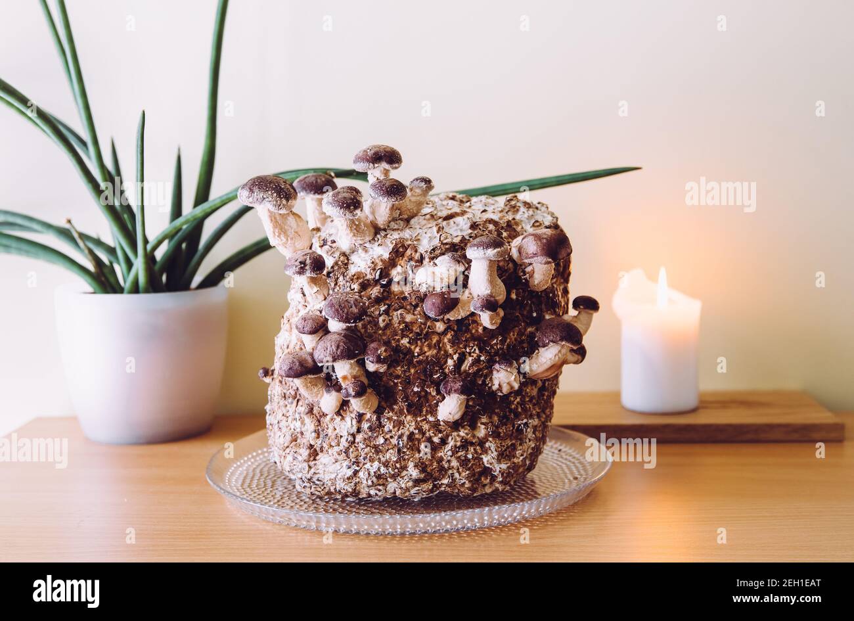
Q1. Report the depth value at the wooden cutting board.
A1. Seen from the camera, the wooden cutting board lies at a depth of 88.6 cm.

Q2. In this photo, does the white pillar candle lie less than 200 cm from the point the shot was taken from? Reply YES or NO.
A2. YES.

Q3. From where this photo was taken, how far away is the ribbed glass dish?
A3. The distance from the camera to the ribbed glass dish is 67.8 cm.

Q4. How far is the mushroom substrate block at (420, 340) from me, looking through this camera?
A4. The mushroom substrate block at (420, 340) has a depth from the camera of 69.8 cm.

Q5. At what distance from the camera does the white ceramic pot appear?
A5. Looking through the camera, the white ceramic pot is about 87.5 cm away.

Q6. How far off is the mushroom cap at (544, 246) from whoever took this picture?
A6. From the viewpoint of this photo, the mushroom cap at (544, 246) is 67.0 cm away.

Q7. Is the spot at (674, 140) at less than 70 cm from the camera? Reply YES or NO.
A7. NO.

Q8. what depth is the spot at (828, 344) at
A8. The spot at (828, 344) appears at a camera distance of 97.3 cm.

